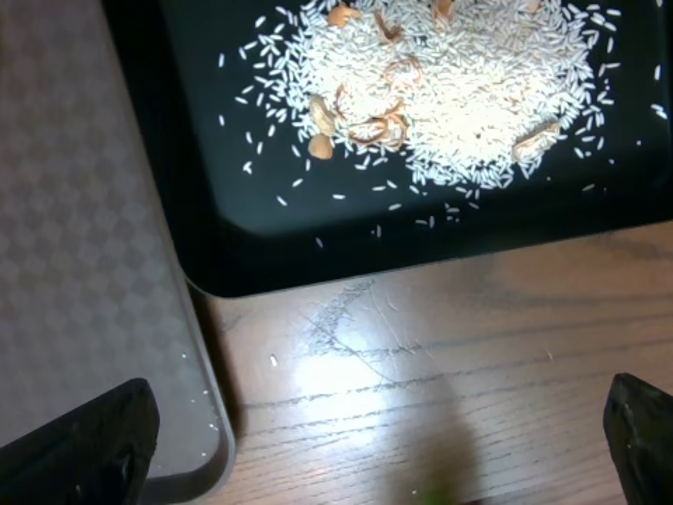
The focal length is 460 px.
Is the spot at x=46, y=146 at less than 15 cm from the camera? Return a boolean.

false

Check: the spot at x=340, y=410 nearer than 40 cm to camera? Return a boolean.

true

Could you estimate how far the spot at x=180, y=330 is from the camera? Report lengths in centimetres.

28.7 cm

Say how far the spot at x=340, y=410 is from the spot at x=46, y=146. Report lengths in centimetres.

23.2 cm

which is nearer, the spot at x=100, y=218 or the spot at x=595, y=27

the spot at x=595, y=27

